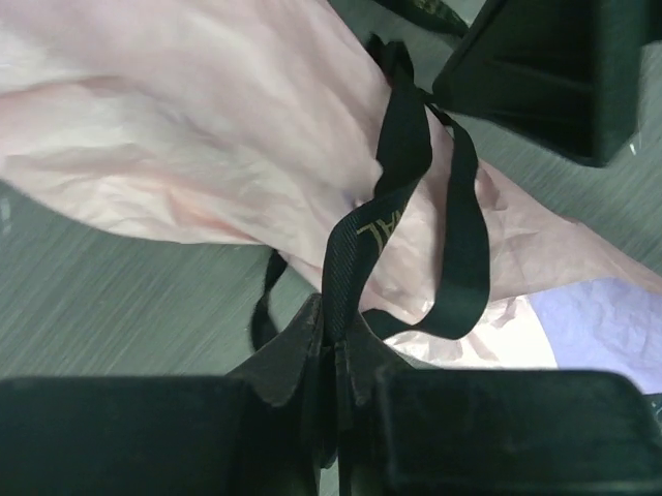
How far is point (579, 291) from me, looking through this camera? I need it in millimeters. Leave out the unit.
303
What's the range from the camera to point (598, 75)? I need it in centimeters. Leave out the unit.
11.3
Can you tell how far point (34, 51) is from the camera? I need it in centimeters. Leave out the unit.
18.0
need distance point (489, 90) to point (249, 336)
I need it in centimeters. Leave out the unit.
22.1
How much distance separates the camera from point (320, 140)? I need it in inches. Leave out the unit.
8.6
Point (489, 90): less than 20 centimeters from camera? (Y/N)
Y.
